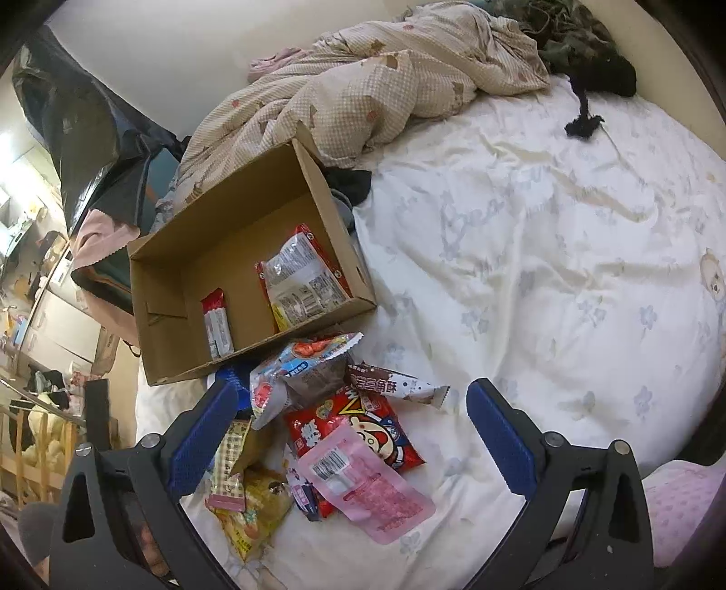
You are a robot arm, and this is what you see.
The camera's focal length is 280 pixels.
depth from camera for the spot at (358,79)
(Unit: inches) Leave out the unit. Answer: 13.6
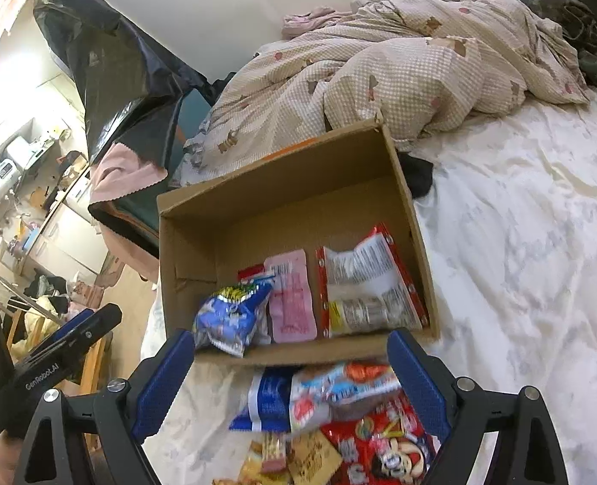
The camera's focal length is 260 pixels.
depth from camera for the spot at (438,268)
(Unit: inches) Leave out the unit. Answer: 10.2
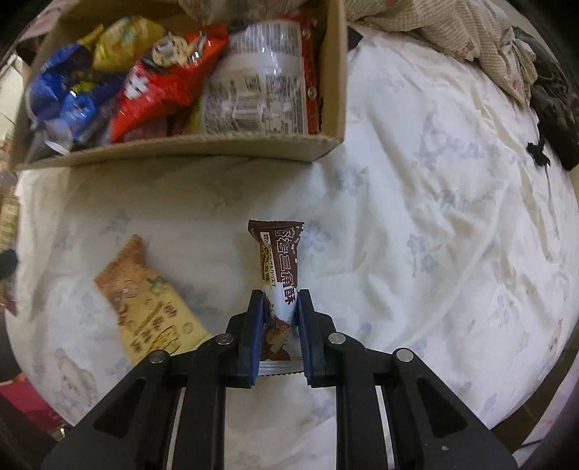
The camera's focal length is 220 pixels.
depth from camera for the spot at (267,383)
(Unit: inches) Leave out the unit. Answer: 4.8
